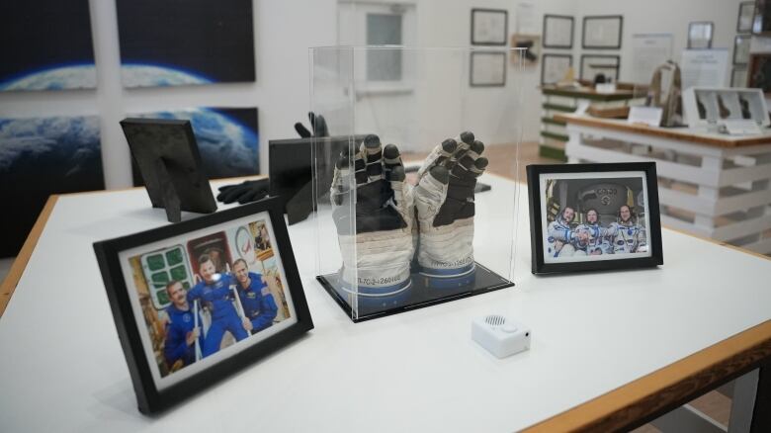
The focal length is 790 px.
- What is the Euclidean distance between the black display stand at (417,294) and the glass display case at (414,174)? Answer in millimetres. No need to be exact.
- Approximately 205 millimetres.
- What's the distance from my viewpoint to the black display stand? Answer in millimetres. No need to be exact.
- Approximately 1357 millimetres.
- The glass display case: more than 830 millimetres from the lens or not? Yes or no?
- Yes.
- camera to the framed photograph of astronaut at (203,298) distance pls
Answer in millimetres. No need to be exact.
- Approximately 1083 millimetres.
- Is it the case that point (440,267) is closer to the camera than point (159,366)? Yes or no?
- No.
- Find the distance between the space suit glove at (374,219) and the camera. Answer in millimetres. No need to be exact.
- Approximately 1289 millimetres.
- If I'm looking through this camera, how far away is point (192,251)? Answer in millimetres. No need to be exact.
- Approximately 1083 millimetres.
